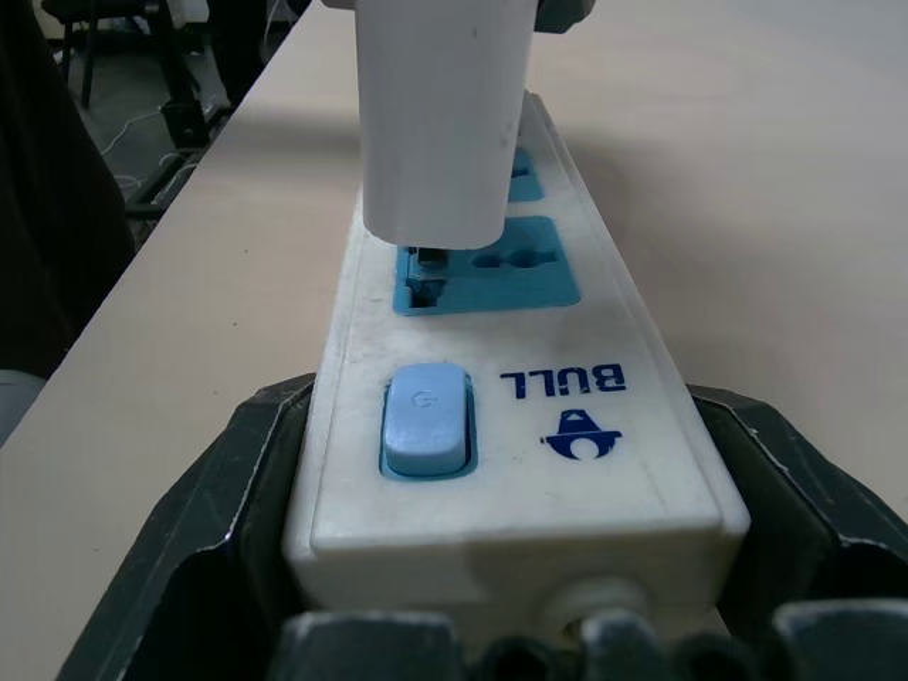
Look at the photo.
Moving a pointer rightward across the image, is the blue button at x=427, y=433 reached after the power strip?
(a) no (b) yes
a
With left and right reversed by mistake, which of the power strip or the blue button at x=427, y=433 would be picked as 'the one on the left'?
(a) the power strip (b) the blue button
a
